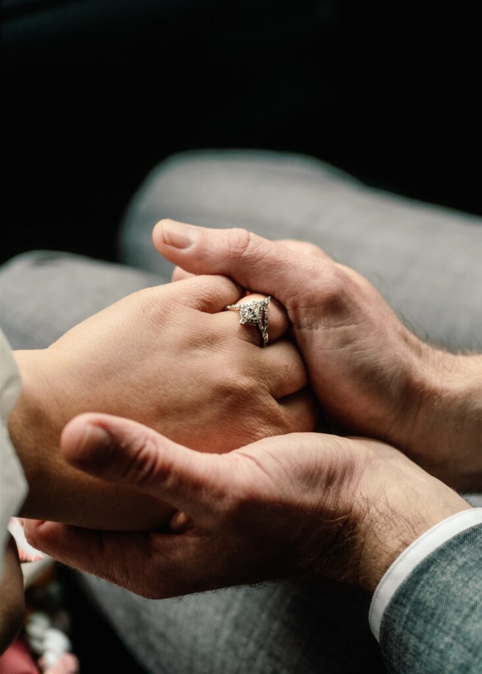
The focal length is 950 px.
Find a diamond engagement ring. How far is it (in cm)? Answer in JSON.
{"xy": [254, 314], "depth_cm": 36.1}
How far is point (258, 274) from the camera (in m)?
0.37
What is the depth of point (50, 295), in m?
0.49
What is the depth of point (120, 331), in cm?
33.6
